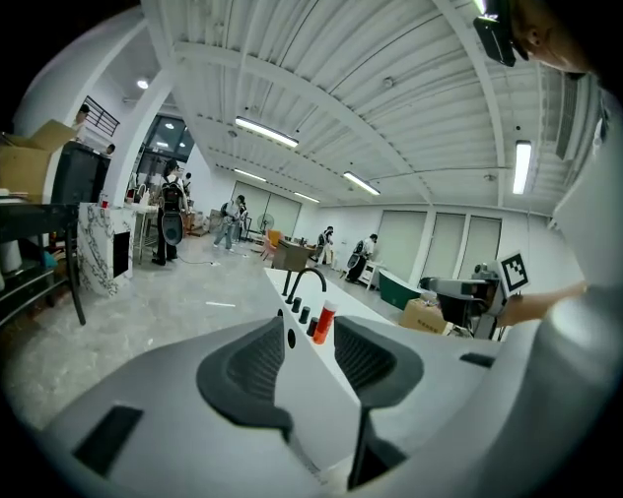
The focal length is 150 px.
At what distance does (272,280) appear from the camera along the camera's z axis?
1244 millimetres

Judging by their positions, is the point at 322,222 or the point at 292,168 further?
the point at 322,222

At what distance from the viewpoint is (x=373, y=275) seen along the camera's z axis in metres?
4.055

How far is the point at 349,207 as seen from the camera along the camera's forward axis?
631.2cm

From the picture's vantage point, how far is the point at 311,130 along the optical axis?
2302 millimetres

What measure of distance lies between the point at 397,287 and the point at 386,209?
9.137 ft

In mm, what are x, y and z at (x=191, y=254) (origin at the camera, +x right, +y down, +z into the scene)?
(-2511, 125, 2618)

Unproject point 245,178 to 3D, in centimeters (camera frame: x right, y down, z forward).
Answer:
(-243.3, -262.4, 494.1)

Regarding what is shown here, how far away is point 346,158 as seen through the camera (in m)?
3.009

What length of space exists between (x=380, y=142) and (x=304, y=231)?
4.518m

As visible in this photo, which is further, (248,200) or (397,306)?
(248,200)

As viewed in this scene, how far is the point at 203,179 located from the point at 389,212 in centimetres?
693.5

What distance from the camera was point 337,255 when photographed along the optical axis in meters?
6.204

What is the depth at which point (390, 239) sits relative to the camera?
14.504 feet

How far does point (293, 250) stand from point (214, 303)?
1668mm

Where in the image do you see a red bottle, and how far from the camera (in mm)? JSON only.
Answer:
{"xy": [323, 323], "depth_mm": 602}

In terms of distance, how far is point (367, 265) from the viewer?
428.8cm

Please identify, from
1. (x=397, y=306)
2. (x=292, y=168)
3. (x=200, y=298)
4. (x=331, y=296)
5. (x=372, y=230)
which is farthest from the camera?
(x=372, y=230)
